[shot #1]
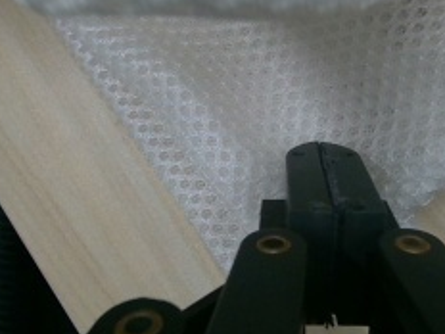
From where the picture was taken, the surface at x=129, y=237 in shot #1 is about 12.3 cm away.
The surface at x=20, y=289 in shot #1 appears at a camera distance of 15.3 cm.
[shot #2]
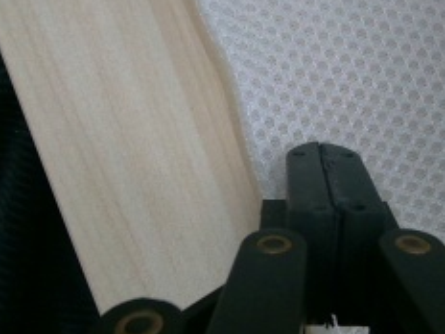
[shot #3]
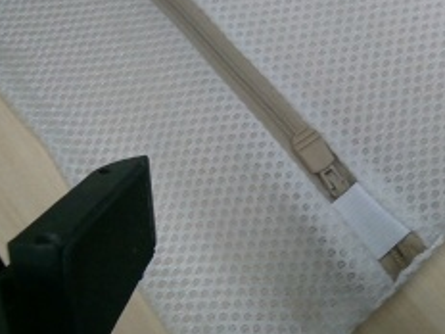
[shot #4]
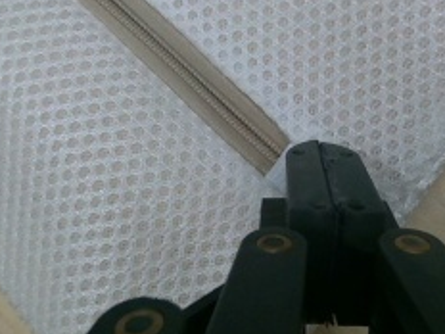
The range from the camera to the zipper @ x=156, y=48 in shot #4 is 11.7 cm.
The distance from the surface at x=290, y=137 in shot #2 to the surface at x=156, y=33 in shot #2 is 5.0 cm.
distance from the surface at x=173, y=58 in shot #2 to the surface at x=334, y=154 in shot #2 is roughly 5.4 cm
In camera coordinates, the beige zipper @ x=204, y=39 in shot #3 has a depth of 17.0 cm.
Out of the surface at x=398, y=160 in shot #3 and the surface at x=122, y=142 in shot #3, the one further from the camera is the surface at x=122, y=142 in shot #3.
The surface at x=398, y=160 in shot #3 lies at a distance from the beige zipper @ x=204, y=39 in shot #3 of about 9.0 cm.
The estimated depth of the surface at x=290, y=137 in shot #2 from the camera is 9.5 cm.
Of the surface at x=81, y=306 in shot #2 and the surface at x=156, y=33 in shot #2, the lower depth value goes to the surface at x=156, y=33 in shot #2.
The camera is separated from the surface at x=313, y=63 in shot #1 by 9.7 cm.
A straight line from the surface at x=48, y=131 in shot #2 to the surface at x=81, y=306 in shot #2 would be 5.7 cm long.
